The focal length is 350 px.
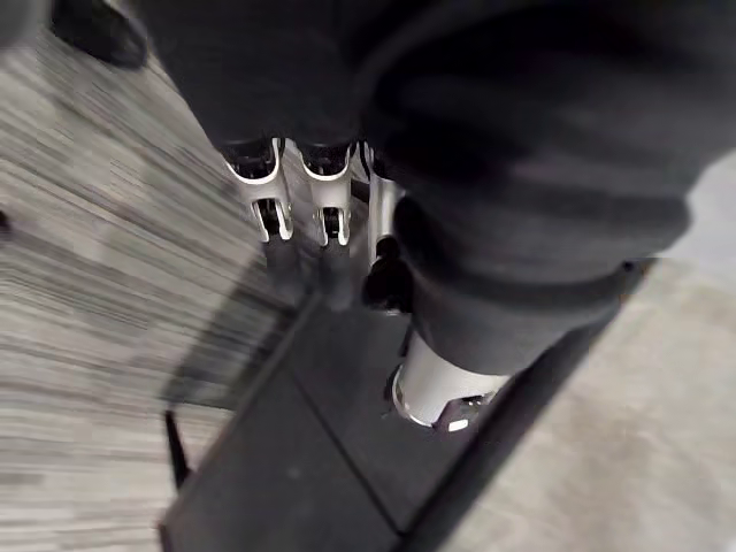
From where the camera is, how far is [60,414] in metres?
0.665

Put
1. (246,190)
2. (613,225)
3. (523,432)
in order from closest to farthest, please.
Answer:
1. (613,225)
2. (246,190)
3. (523,432)

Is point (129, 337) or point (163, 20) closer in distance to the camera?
point (163, 20)

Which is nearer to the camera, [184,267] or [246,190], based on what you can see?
[246,190]

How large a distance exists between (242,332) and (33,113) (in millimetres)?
512

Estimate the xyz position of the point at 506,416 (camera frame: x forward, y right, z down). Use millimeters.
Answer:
(350, 130, 129)

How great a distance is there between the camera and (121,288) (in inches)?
24.27

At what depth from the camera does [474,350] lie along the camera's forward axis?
9.2 centimetres

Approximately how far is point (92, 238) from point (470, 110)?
0.684m

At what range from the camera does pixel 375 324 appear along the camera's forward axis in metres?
0.491

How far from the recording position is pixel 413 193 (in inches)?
3.05

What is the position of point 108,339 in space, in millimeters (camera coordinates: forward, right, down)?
(648, -497, 96)

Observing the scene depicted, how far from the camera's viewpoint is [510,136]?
56mm

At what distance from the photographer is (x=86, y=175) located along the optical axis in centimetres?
51.4

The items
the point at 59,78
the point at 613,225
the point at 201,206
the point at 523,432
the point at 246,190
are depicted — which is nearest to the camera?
the point at 613,225

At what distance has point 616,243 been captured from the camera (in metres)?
0.063

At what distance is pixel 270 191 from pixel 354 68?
7.5cm

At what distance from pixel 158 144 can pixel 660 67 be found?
2.146ft

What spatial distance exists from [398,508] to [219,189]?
575 mm

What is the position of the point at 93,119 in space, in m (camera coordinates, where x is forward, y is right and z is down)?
(0.487, -0.397, -0.237)

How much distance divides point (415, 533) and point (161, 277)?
0.591 metres

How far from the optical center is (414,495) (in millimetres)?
378

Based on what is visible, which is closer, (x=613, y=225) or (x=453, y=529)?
(x=613, y=225)
